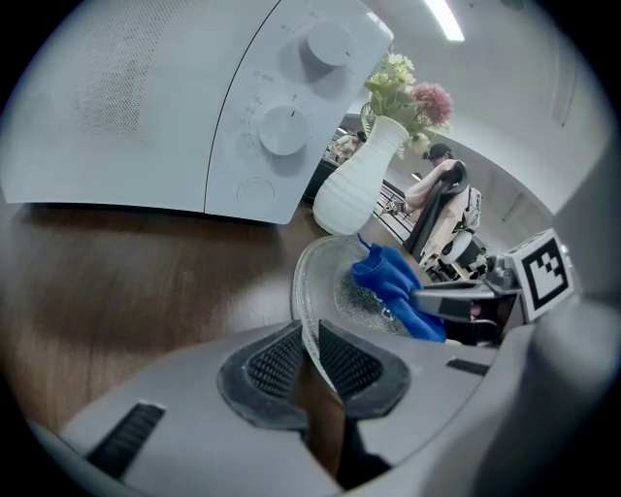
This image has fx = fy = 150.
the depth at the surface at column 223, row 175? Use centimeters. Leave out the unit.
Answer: 10.9
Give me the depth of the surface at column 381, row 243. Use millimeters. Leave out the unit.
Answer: 359
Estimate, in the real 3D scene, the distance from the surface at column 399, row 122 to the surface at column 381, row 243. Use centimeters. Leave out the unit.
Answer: 27.3
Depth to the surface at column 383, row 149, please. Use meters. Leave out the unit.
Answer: 0.179
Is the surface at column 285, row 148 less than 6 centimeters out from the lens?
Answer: no
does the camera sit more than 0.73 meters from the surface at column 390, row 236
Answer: no
